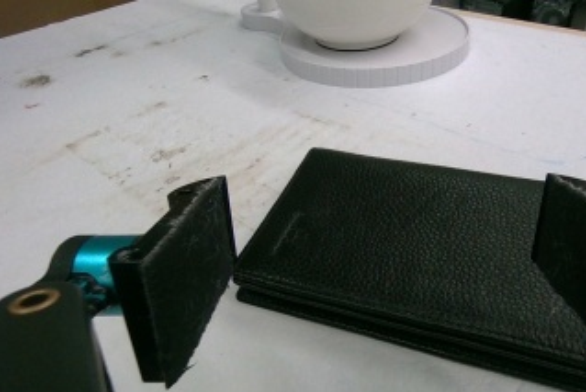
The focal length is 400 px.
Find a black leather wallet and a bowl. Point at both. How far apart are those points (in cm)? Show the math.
Black leather wallet: pixel (386, 254), depth ≈ 15.9 cm
Bowl: pixel (351, 24), depth ≈ 29.3 cm
Offset across the image ≈ 15.8 cm
Depth offset = 29.3 - 15.9 = 13.4 cm
Distance = sqrt(offset across the image^2 + depth offset^2) = sqrt(15.8^2 + 13.4^2) = 20.7 cm
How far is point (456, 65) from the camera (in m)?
0.320
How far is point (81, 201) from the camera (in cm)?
22.5
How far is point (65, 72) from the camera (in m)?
0.367
